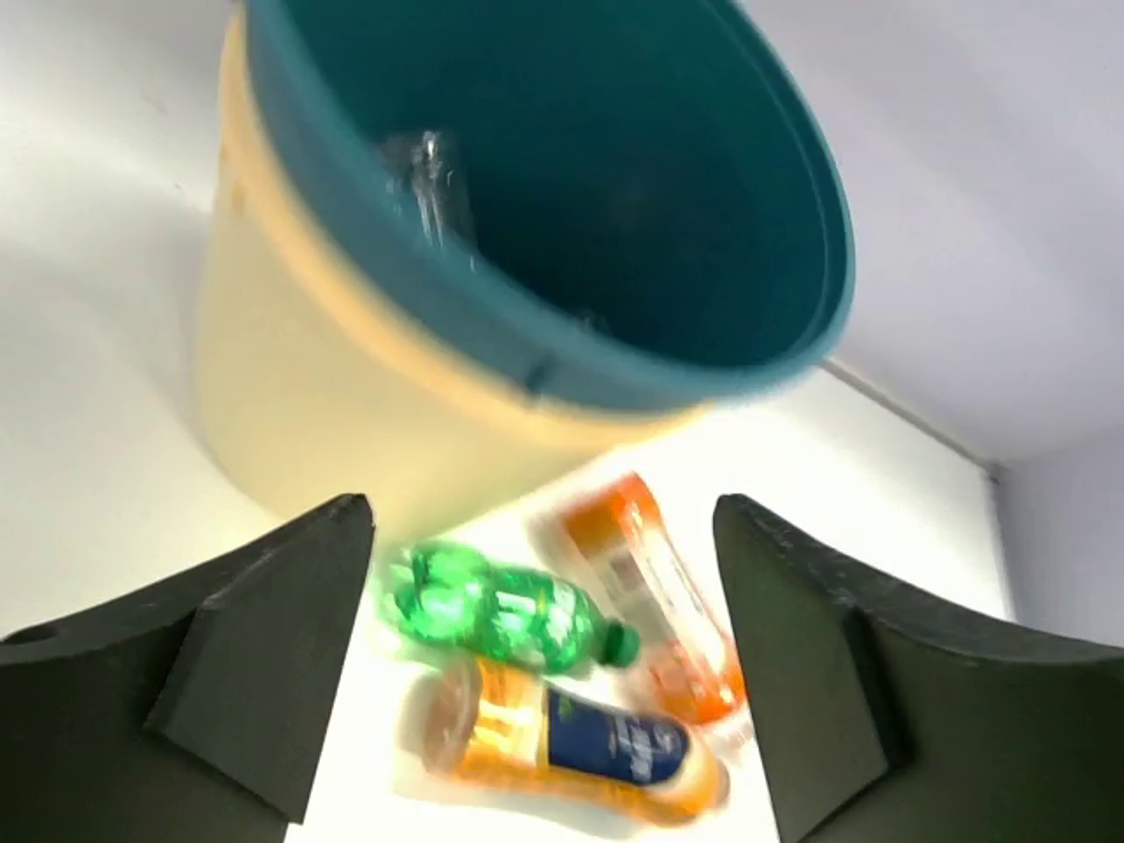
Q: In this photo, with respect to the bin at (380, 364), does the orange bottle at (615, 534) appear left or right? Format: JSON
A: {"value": "right"}
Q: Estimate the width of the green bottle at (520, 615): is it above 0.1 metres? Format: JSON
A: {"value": false}
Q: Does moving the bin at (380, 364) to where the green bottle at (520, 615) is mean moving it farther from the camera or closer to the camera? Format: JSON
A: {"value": "farther"}
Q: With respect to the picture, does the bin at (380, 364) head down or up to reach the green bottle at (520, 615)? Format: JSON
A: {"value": "down"}
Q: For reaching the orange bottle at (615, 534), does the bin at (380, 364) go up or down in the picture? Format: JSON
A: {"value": "down"}
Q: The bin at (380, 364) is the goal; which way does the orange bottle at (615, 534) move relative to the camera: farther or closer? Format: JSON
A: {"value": "closer"}
